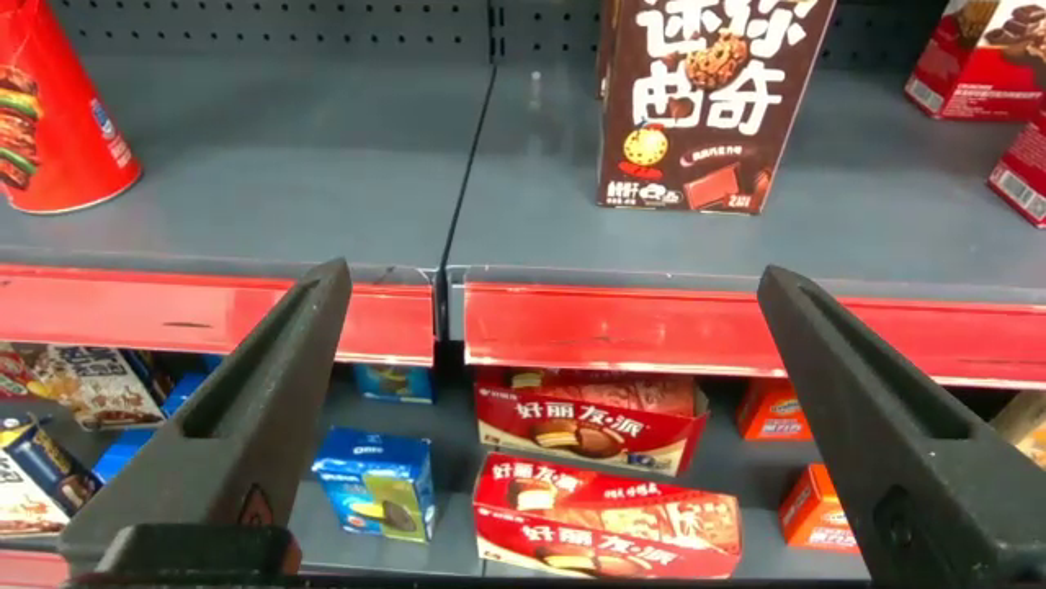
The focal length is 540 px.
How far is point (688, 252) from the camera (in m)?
0.271
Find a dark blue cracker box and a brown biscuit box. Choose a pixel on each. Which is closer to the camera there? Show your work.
Dark blue cracker box: pixel (371, 467), depth ≈ 50.2 cm
Brown biscuit box: pixel (713, 58), depth ≈ 24.6 cm
Depths: 24.6 < 50.2
Answer: brown biscuit box
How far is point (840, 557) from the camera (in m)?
0.566
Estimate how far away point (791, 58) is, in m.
0.242
